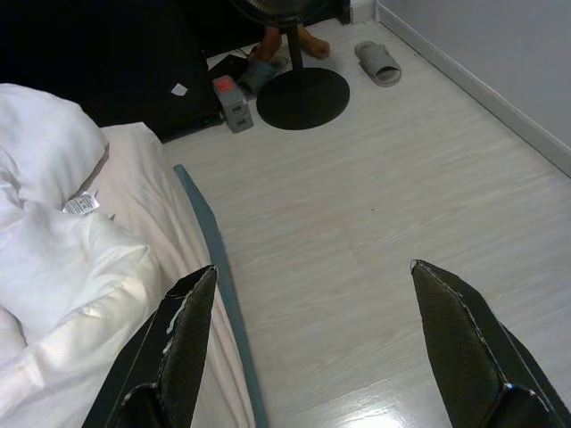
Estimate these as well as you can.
In camera coordinates, the point at 13,166 has a depth of 41 cm.
The 3D distance between the point at 450,335 and the point at 13,166 comes to 48 cm.
As far as I can tell, the point at 470,311 is 8 cm from the camera.
The distance from the camera to the point at 263,251 exceeds that to the point at 450,335 by 87 cm.
Along the camera's viewing axis, the point at 374,161 is 107 cm out.
The distance between the lens and the point at 547,201 is 90 cm.
Measured in 3D, the distance from the point at 470,311 to the point at 263,251 is 88 cm.
